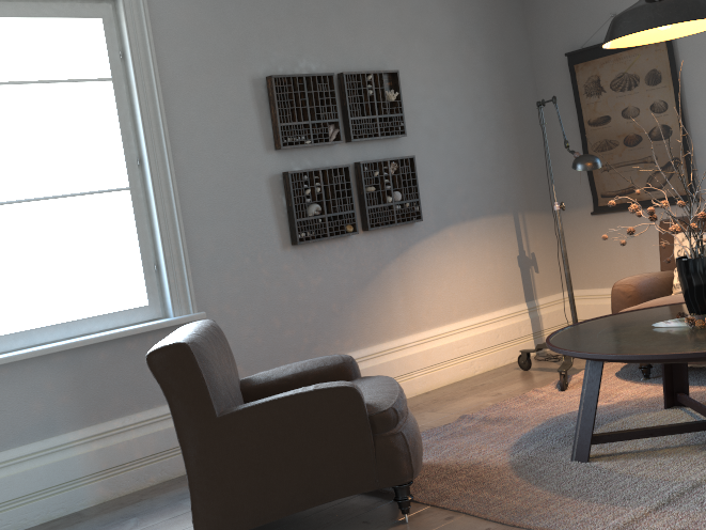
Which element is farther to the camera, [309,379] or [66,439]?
[66,439]

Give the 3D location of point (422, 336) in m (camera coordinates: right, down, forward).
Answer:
(0.43, 0.44, 5.93)

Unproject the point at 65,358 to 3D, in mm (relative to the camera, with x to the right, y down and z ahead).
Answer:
(-1348, 440, 4378)

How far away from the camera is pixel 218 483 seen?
3.44 metres

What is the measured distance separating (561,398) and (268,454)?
7.06 feet

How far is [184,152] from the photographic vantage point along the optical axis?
4882 mm

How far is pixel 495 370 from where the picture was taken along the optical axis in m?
6.26

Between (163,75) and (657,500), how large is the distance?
3.07 metres

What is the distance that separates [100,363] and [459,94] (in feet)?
10.2

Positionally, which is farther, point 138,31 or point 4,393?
point 138,31

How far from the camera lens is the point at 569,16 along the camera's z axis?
6612 mm

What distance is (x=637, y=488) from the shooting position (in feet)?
11.6

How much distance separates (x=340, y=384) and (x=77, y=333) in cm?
161

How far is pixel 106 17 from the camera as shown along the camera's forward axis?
4669 millimetres

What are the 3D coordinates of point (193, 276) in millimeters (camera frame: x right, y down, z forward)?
(-826, 59, 4875)

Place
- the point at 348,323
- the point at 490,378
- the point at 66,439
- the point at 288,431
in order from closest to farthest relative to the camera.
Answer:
the point at 288,431
the point at 66,439
the point at 348,323
the point at 490,378

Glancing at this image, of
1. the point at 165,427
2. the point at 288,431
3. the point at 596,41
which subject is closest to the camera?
the point at 288,431

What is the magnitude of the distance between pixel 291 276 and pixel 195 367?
6.26ft

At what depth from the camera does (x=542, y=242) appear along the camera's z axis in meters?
6.81

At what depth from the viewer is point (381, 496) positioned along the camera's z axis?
154 inches

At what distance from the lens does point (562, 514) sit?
11.0ft

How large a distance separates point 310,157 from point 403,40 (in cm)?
114

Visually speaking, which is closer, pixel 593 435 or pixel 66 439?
pixel 593 435
